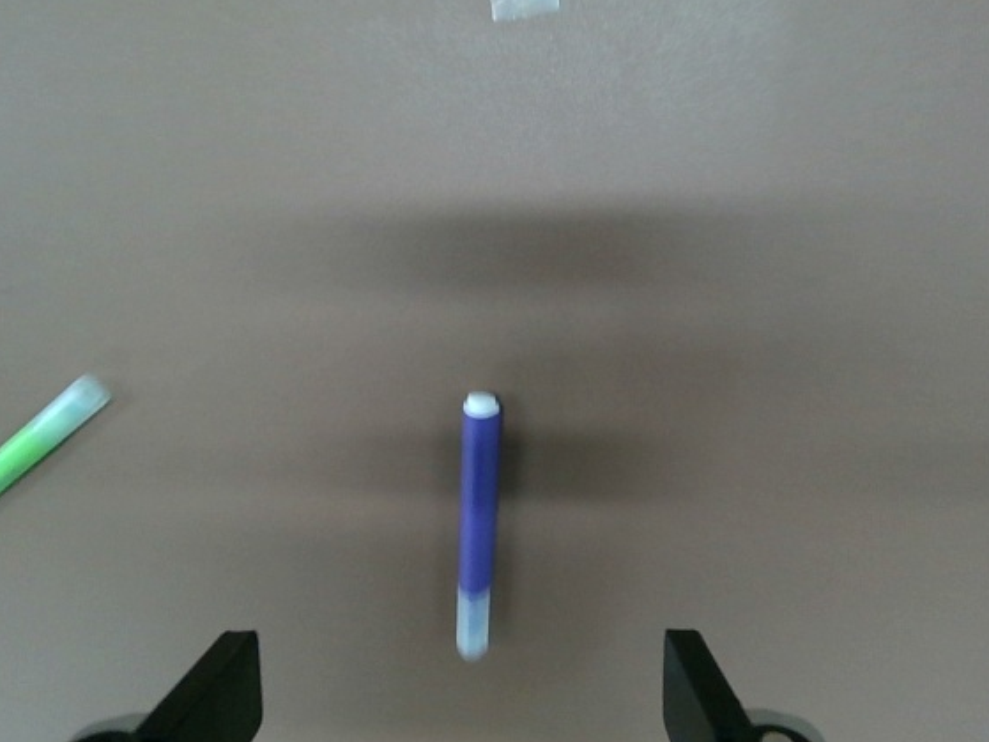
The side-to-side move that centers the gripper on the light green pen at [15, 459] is 22cm left.
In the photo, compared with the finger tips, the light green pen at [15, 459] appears higher.
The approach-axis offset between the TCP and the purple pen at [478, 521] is 14cm.
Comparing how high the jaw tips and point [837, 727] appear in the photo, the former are higher.
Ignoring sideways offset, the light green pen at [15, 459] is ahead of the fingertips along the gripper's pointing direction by 15cm.
